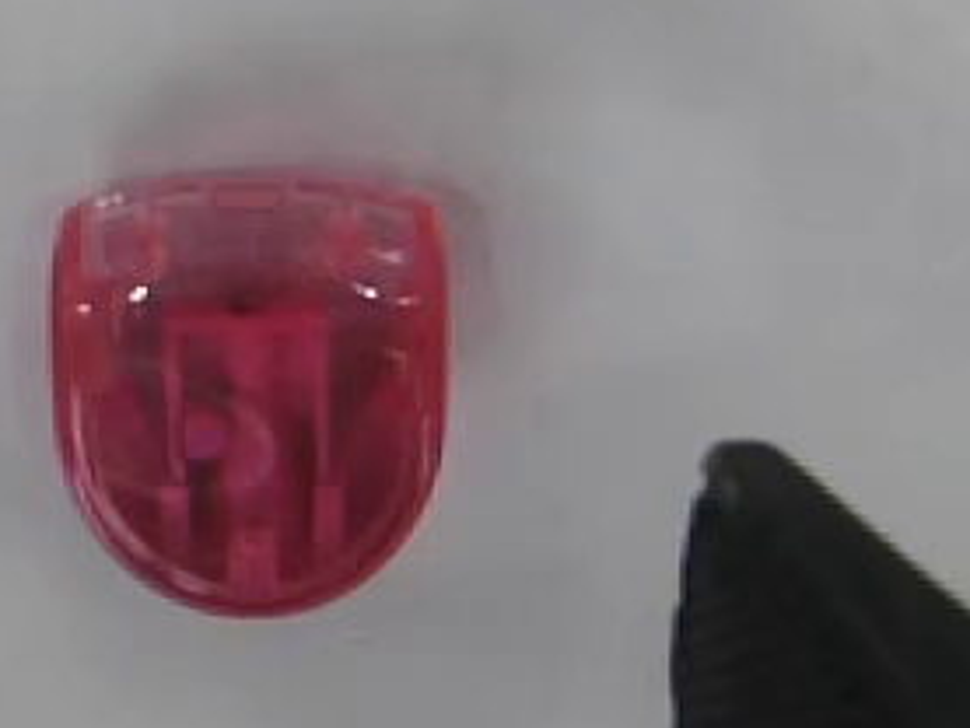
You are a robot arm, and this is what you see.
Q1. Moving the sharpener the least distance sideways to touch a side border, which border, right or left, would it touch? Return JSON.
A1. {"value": "left"}

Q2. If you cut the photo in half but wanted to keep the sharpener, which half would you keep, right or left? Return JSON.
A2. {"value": "left"}

